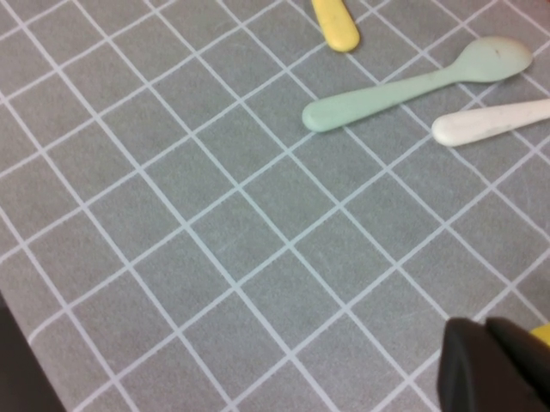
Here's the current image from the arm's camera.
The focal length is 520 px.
Q: What's the 3D distance the point at (204, 35) to the point at (544, 381)?
A: ~32.7 cm
Q: Guess how far the point at (544, 381) is from the lens.
A: ~8.8 cm
Q: Give me the range from the camera to the point at (214, 254).
A: ~30.1 cm
Q: Give me the range from the camera to the point at (204, 35).
A: ~36.2 cm
Q: Depth of the point at (118, 291) from the viewer?
A: ~29.3 cm
